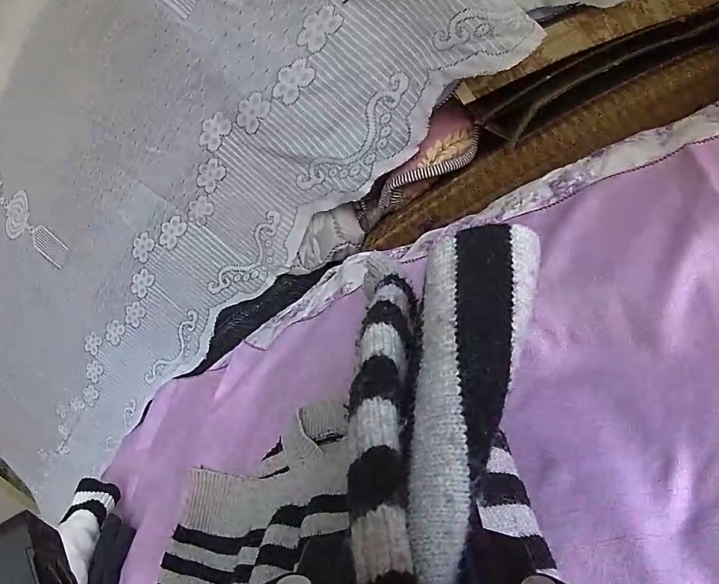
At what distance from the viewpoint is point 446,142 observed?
480 mm

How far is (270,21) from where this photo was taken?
40.9cm

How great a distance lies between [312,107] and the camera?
17.90 inches

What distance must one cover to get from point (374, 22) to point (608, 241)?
12.04 inches

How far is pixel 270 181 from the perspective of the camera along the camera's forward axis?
53.3 cm

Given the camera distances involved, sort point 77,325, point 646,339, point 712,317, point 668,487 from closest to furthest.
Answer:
1. point 668,487
2. point 712,317
3. point 646,339
4. point 77,325

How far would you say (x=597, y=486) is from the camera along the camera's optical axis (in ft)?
0.537

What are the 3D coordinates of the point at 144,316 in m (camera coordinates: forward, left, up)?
(0.684, 0.347, -0.025)

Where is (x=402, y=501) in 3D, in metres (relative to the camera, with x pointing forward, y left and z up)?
(0.087, -0.008, -0.043)

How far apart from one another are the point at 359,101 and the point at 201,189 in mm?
242

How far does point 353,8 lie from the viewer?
1.259 feet

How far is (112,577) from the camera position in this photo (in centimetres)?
41.0

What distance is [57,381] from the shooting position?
76.6 centimetres

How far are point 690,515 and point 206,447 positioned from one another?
1.433 feet

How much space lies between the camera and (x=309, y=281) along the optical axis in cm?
61.9

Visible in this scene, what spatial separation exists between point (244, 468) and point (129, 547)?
239mm

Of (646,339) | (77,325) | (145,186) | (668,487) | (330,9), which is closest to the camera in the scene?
(668,487)

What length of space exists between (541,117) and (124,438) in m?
0.782

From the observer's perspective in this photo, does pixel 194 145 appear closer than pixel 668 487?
No

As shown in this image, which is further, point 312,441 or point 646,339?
point 312,441

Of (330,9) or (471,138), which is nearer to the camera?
(330,9)

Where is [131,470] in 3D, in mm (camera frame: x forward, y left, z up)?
(591, 350, -245)

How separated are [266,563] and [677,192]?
0.324m
